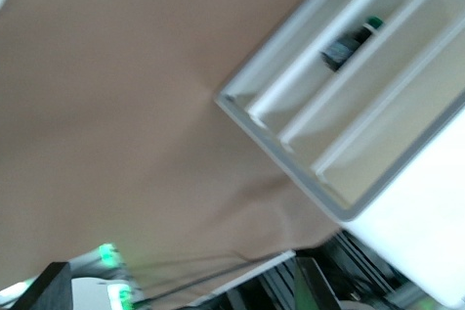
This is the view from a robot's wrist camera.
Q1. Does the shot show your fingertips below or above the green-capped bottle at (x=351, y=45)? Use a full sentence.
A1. The fingertips appear below the green-capped bottle at (x=351, y=45) in the shot.

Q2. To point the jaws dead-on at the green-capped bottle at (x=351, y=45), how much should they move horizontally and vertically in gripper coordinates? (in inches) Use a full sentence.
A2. The in-plane displacement from the gripper axis to the green-capped bottle at (x=351, y=45) amounts to 7.2 inches to the right and 5.2 inches up.

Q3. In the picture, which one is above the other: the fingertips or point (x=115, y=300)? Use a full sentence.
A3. In the picture, the fingertips are above point (x=115, y=300).

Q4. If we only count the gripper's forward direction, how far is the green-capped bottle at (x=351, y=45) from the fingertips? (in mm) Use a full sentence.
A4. Along the tool axis, the green-capped bottle at (x=351, y=45) sits beyond the tool tip by 309 millimetres.

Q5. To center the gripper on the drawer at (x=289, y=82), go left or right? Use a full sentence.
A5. Aligning the TCP with the drawer at (x=289, y=82) requires a shift to the right.

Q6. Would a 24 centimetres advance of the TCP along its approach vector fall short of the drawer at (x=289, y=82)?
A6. yes

